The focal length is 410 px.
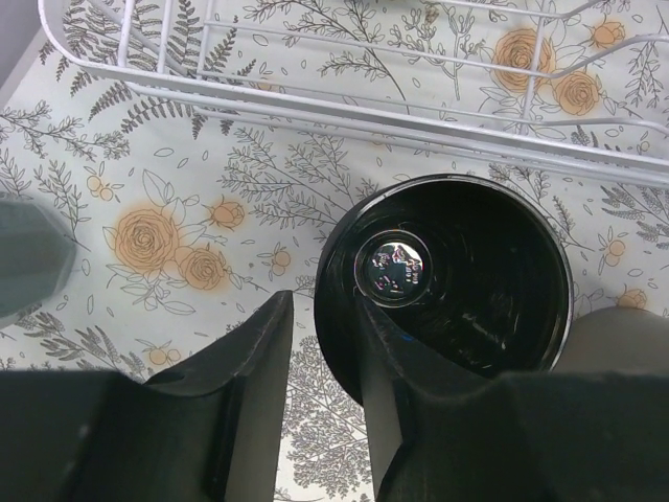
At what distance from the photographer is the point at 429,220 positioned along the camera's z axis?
0.19 m

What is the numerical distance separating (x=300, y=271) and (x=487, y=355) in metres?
0.14

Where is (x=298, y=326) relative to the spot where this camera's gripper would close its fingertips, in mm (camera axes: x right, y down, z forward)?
(-17, 30, 122)

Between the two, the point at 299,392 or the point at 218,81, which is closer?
the point at 218,81

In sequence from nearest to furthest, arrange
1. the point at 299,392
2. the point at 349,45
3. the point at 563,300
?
the point at 563,300 → the point at 349,45 → the point at 299,392

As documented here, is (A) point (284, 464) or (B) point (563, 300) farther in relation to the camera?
(A) point (284, 464)

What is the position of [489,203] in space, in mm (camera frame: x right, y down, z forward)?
(59, -19, 148)

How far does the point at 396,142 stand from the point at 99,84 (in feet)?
0.62

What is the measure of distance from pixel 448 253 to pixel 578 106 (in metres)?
0.15

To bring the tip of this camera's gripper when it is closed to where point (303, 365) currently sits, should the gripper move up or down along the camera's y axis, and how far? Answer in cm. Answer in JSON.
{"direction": "down", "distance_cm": 5.6}

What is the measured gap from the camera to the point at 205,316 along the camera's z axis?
27.0cm

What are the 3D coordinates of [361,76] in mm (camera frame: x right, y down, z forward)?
(22, -111, 256)

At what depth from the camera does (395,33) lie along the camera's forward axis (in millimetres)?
253

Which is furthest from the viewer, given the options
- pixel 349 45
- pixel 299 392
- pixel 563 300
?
pixel 299 392

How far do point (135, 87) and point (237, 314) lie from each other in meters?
0.15

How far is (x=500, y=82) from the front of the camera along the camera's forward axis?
257 mm

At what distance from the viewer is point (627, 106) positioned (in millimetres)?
260

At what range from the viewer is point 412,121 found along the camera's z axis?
0.14 meters

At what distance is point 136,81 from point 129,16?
2.12 inches

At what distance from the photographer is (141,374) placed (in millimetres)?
274

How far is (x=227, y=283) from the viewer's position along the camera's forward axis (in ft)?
0.88

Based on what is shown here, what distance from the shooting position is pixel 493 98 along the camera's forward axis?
258mm

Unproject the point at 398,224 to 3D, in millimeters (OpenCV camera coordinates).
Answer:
(37, -16, 210)

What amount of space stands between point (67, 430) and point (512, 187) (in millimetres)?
278

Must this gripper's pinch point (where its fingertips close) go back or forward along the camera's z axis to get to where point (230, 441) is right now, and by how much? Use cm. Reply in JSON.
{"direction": "back", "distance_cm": 9.3}

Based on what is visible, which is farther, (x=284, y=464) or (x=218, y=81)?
(x=284, y=464)

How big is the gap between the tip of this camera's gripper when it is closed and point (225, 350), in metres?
0.06
